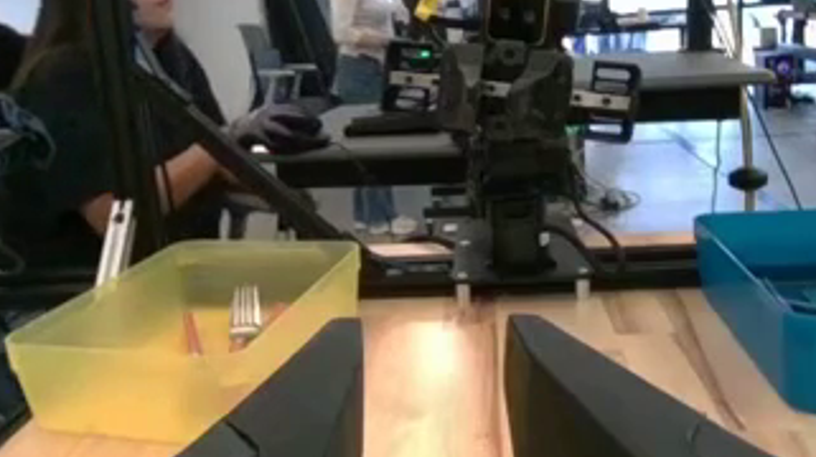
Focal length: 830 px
<question>Give the distance from the end effector fingertips to the yellow tray at (169, 366).</question>
<answer>17.5 inches.</answer>
